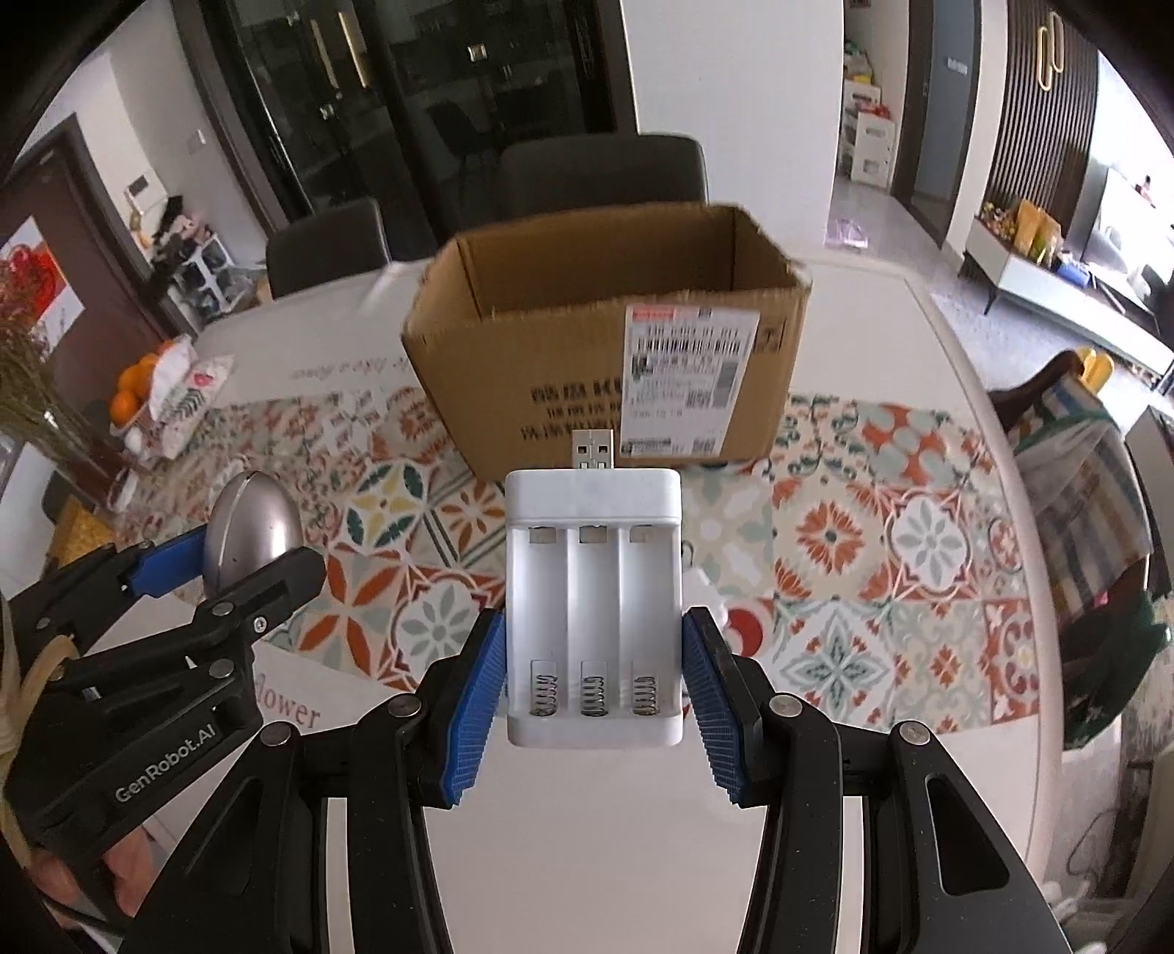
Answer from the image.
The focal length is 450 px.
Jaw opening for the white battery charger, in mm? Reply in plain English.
For the white battery charger, the width is 46mm.
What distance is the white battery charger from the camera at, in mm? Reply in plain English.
Along the camera's viewing axis, the white battery charger is 120mm out.
